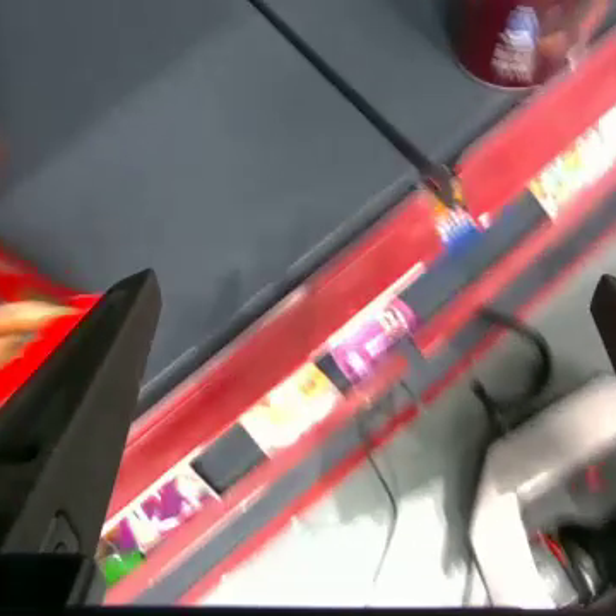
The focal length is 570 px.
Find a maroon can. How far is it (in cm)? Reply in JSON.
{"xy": [522, 36], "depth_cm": 24.0}
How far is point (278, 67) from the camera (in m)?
0.29
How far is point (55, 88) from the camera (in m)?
0.31
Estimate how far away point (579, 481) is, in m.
0.90
